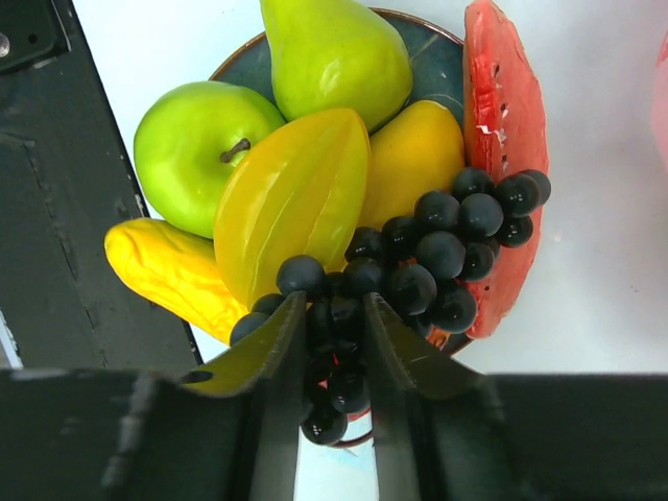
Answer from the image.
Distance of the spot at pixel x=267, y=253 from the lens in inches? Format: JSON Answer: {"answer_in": 6.3}
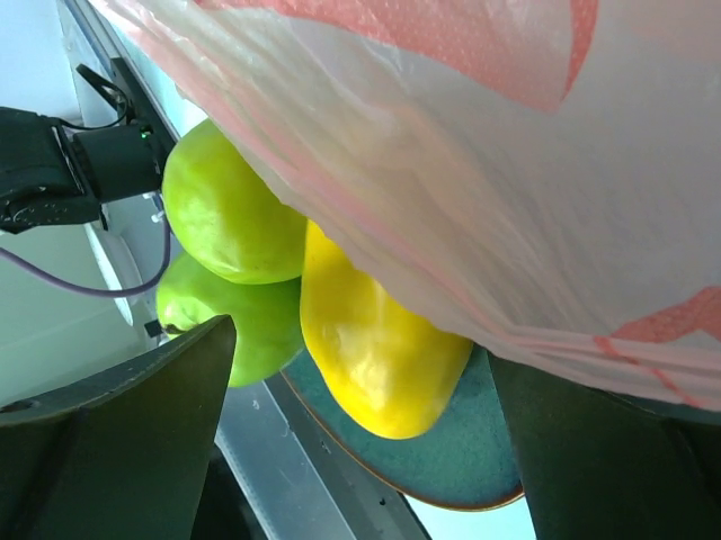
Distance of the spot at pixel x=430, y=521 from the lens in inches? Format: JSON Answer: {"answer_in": 10.6}
